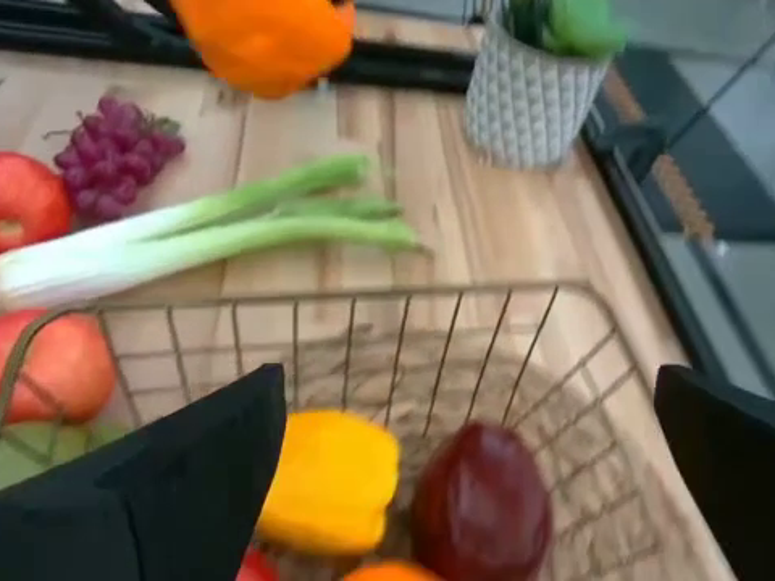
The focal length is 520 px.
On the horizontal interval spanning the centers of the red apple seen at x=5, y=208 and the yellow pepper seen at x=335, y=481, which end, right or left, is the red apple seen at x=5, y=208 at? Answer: left
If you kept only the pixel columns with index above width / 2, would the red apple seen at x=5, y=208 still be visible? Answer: no
